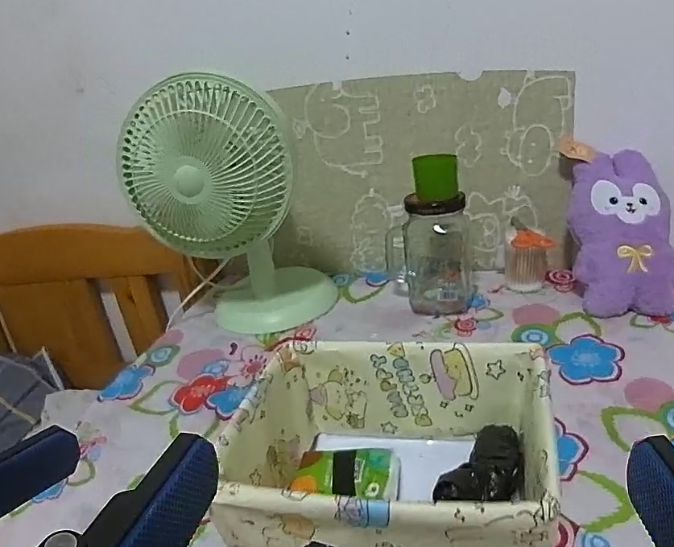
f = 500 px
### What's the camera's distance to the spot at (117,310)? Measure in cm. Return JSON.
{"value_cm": 92.0}

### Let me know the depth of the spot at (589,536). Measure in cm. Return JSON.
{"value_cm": 26.2}

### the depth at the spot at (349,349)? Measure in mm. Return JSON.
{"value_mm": 361}

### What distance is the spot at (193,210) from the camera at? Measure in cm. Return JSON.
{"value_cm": 51.7}

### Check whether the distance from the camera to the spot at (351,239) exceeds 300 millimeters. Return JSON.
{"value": true}

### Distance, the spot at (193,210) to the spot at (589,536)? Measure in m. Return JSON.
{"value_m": 0.473}

